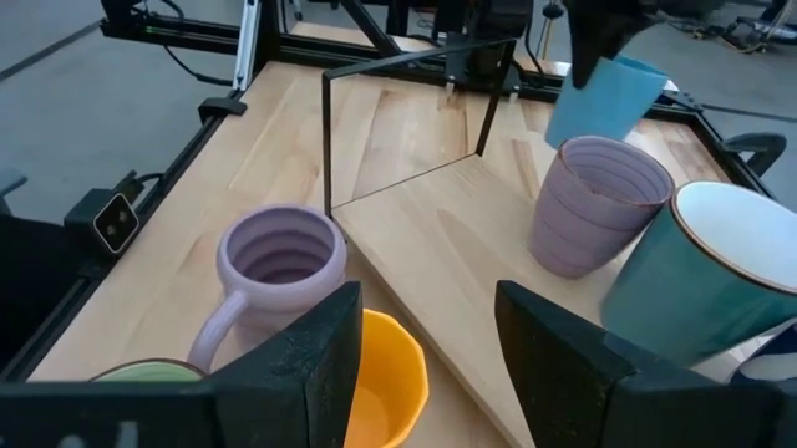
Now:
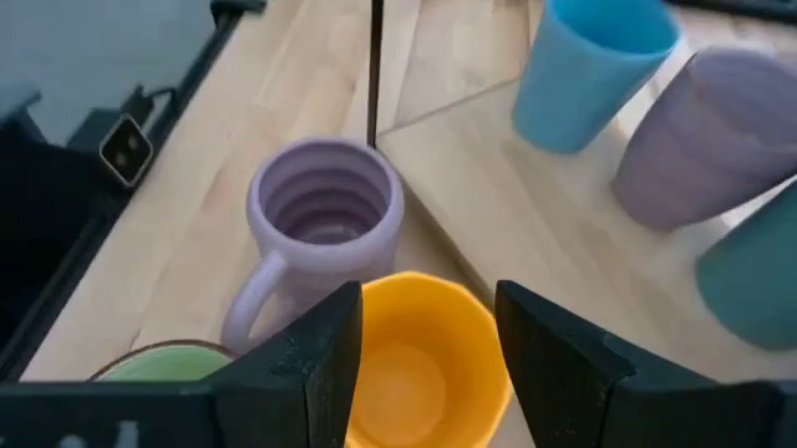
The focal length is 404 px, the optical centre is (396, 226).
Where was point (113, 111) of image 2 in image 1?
[108, 190]
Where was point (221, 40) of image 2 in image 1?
[204, 137]
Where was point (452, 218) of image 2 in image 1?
[395, 272]
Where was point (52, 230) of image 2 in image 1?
[38, 294]
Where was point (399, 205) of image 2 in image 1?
[341, 252]
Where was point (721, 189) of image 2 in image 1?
[600, 238]
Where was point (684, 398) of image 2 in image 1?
on the gripper
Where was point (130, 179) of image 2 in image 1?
[116, 248]
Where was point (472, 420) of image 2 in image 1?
[402, 430]
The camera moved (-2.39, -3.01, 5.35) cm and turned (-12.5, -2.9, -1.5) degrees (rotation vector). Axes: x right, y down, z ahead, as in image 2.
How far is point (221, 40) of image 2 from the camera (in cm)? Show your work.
In image 1: (204, 137)
Lens distortion: small
With the camera's turn undone = (204, 137) rotated by (12.5, 2.9, 1.5) degrees = (219, 36)
Parallax in y = 36 - 40 = -4 px, too small to triangulate
Estimated depth ≈ 43.8 cm
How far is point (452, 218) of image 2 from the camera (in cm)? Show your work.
In image 1: (395, 272)
Lens distortion: small
With the camera's turn undone = (395, 272) rotated by (12.5, 2.9, 1.5) degrees = (415, 184)
Parallax in x = 415 - 452 = -37 px
Pixels from centre = 415 - 396 = 19 px
Depth = (focal length * move right - pixels from centre * move ahead) / parallax = (404 * (-2.39) - 19 * 5.35) / (-37) = (-965.56 - 101.65) / (-37) = -1067.21 / (-37) = 28.8 cm
